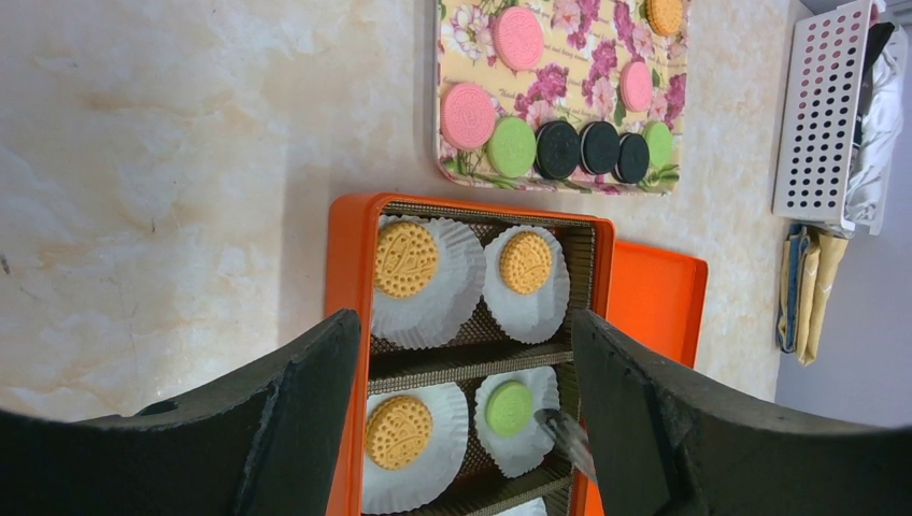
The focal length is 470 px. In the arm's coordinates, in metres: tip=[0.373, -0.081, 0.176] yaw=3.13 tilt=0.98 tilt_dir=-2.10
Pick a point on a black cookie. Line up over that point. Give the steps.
Black cookie: pixel (558, 139)
Where the gripper would land: (306, 276)
Gap right in the picture ≈ 0.192 m
Gap up in the picture ≈ 0.098 m
Picture right, in the arm's axes = (cos(yaw), sin(yaw)) = (cos(3.13), sin(3.13)) = (-1.000, 0.012)
Picture up, in the arm's axes = (-sin(yaw), cos(yaw)) = (-0.012, -1.000)
Move = gap right × picture right + gap up × picture up = 0.192 × (-1.000, 0.012) + 0.098 × (-0.012, -1.000) = (-0.193, -0.096) m
Goal = tip + move = (0.373, -0.081) + (-0.193, -0.096) = (0.180, -0.177) m
Distance to move = √((-0.193)² + (-0.096)²) = 0.216 m
Lined up before the move (within 0.02 m)? 0.216 ≥ 0.02, so no
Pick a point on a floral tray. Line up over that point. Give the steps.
Floral tray: pixel (599, 37)
Where the gripper would land: (306, 276)
Gap right in the picture ≈ 0.249 m
Gap up in the picture ≈ 0.193 m
Picture right, in the arm's axes = (cos(yaw), sin(yaw)) = (cos(3.13), sin(3.13)) = (-1.000, 0.012)
Picture up, in the arm's axes = (-sin(yaw), cos(yaw)) = (-0.012, -1.000)
Move = gap right × picture right + gap up × picture up = 0.249 × (-1.000, 0.012) + 0.193 × (-0.012, -1.000) = (-0.251, -0.190) m
Goal = tip + move = (0.373, -0.081) + (-0.251, -0.190) = (0.122, -0.271) m
Distance to move = √((-0.251)² + (-0.190)²) = 0.315 m
Lined up before the move (within 0.02 m)? 0.315 ≥ 0.02, so no
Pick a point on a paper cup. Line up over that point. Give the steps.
Paper cup: pixel (527, 314)
Where the gripper would land: (306, 276)
Gap right in the picture ≈ 0.172 m
Gap up in the picture ≈ -0.041 m
Picture right, in the arm's axes = (cos(yaw), sin(yaw)) = (cos(3.13), sin(3.13)) = (-1.000, 0.012)
Picture up, in the arm's axes = (-sin(yaw), cos(yaw)) = (-0.012, -1.000)
Move = gap right × picture right + gap up × picture up = 0.172 × (-1.000, 0.012) + (-0.041) × (-0.012, -1.000) = (-0.172, 0.043) m
Goal = tip + move = (0.373, -0.081) + (-0.172, 0.043) = (0.201, -0.038) m
Distance to move = √((-0.172)² + 0.043²) = 0.177 m
Lined up before the move (within 0.02 m)? 0.177 ≥ 0.02, so no
